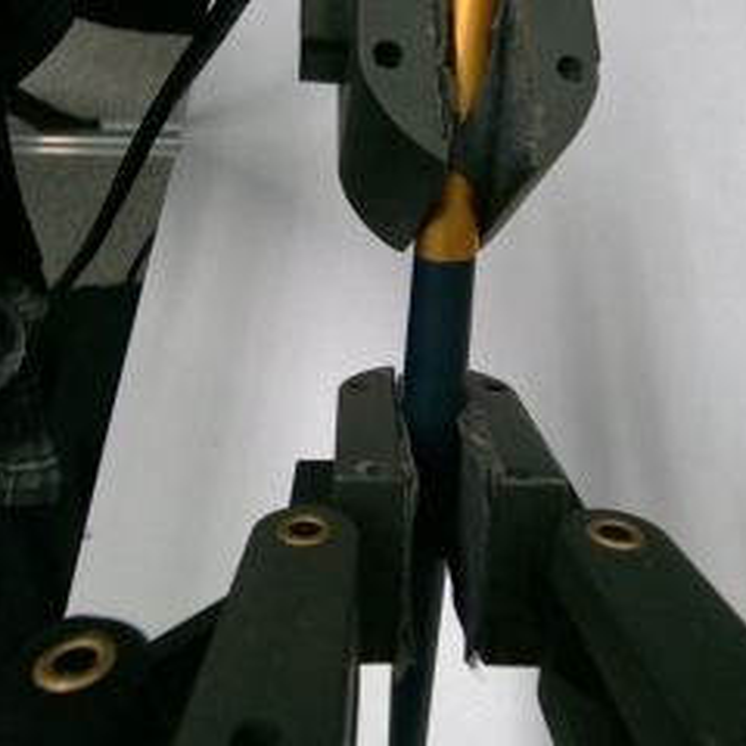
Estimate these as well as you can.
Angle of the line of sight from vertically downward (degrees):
29
